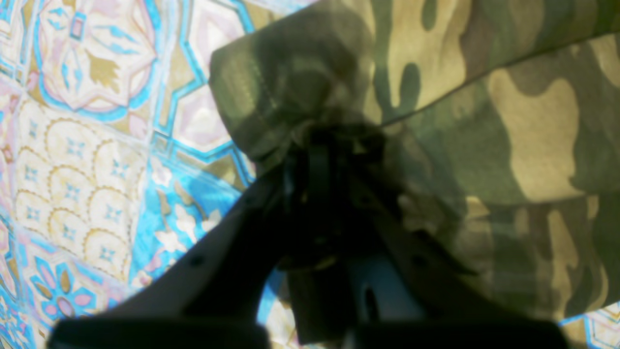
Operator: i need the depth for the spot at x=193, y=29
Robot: Estimated at 4.5 in.
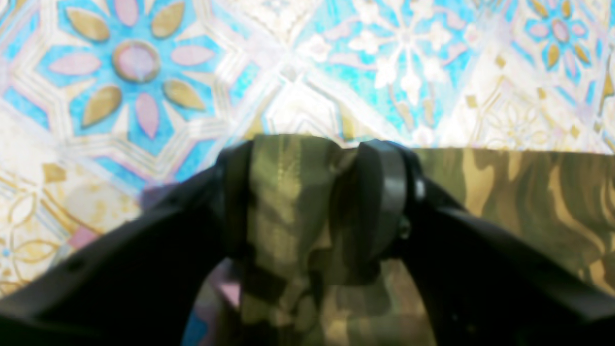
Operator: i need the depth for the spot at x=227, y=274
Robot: Estimated at 4.0 in.
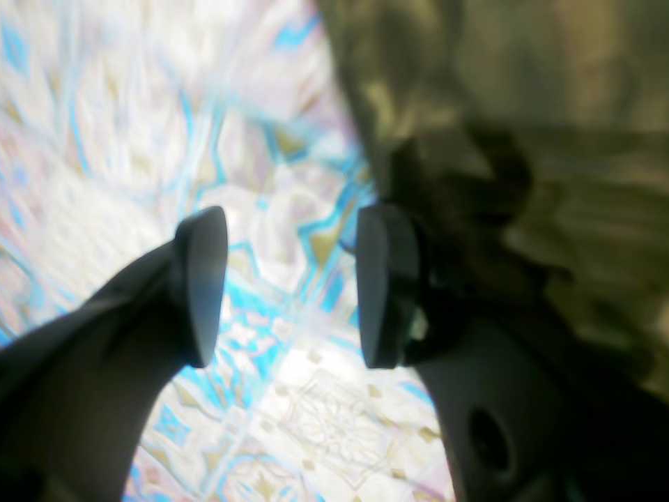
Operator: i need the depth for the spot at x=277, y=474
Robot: Estimated at 9.3 in.
